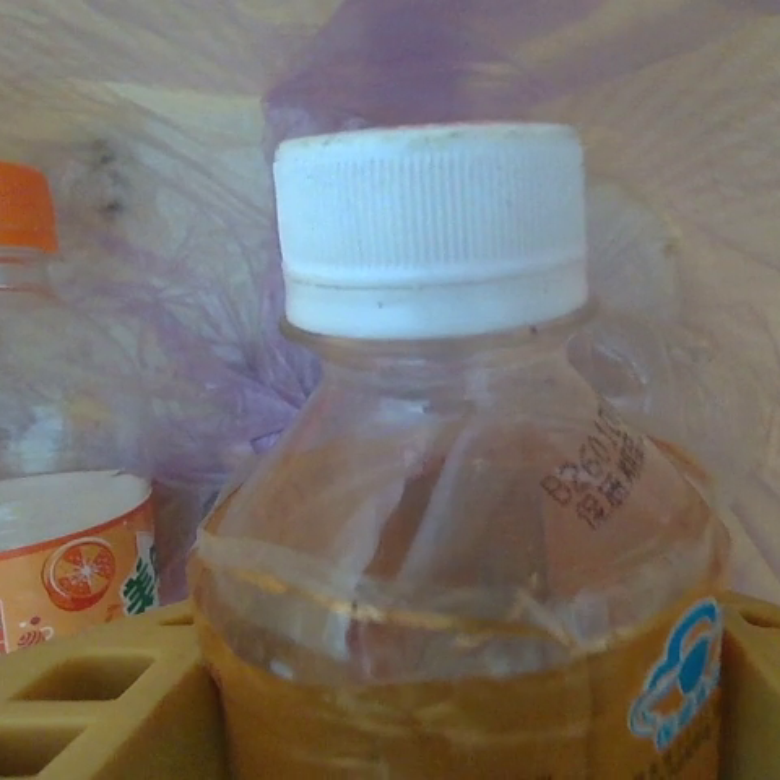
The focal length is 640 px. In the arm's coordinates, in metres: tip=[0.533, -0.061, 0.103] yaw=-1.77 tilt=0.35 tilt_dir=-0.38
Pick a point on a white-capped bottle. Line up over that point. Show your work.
White-capped bottle: pixel (444, 489)
Going straight down, the gripper lands at: (475, 616)
Offset right in the image ≈ -0.005 m
Offset up in the image ≈ 0.025 m
Image right, in the arm's axes = (cos(yaw), sin(yaw)) = (cos(-1.77), sin(-1.77)) = (-0.198, -0.980)
Image up, in the arm's axes = (-sin(yaw), cos(yaw)) = (0.980, -0.198)
Move = offset right * image right + offset up * image up = -0.005 * (-0.198, -0.980) + 0.025 * (0.980, -0.198) = (0.025, 0.000) m
Goal = tip + move = (0.533, -0.061) + (0.025, 0.000) = (0.558, -0.061) m
Distance to move = sqrt(0.025^2 + 0.000^2) = 0.025 m
Already lined up (within 0.02 m)? 0.025 >= 0.02, so no
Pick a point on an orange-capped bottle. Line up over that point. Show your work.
Orange-capped bottle: pixel (4, 325)
Going straight down, the gripper lands at: (475, 616)
Offset right in the image ≈ -0.095 m
Offset up in the image ≈ 0.041 m
Image right, in the arm's axes = (cos(yaw), sin(yaw)) = (cos(-1.77), sin(-1.77)) = (-0.198, -0.980)
Image up, in the arm's axes = (-sin(yaw), cos(yaw)) = (0.980, -0.198)
Move = offset right * image right + offset up * image up = -0.095 * (-0.198, -0.980) + 0.041 * (0.980, -0.198) = (0.059, 0.085) m
Goal = tip + move = (0.533, -0.061) + (0.059, 0.085) = (0.592, 0.024) m
Distance to move = sqrt(0.059^2 + 0.085^2) = 0.103 m
Already lined up (within 0.02 m)? 0.103 >= 0.02, so no
